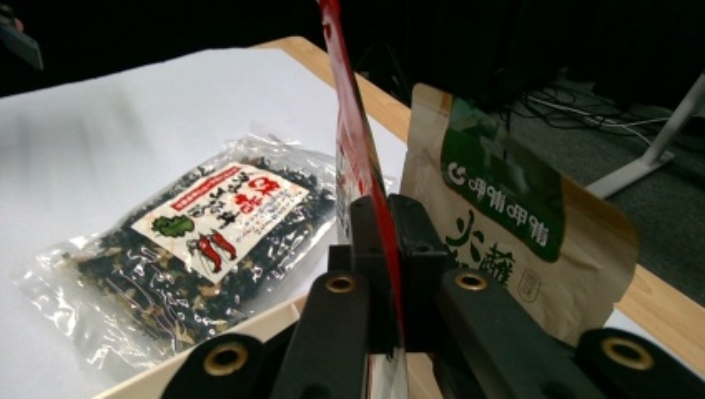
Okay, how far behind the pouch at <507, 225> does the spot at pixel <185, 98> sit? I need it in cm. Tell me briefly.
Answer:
Just about 35.1 cm.
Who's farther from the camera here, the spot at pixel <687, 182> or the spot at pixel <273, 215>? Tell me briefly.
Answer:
Probably the spot at pixel <687, 182>.
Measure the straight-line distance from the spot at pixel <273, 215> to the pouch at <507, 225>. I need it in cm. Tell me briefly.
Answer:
Somewhere around 21.2 cm.
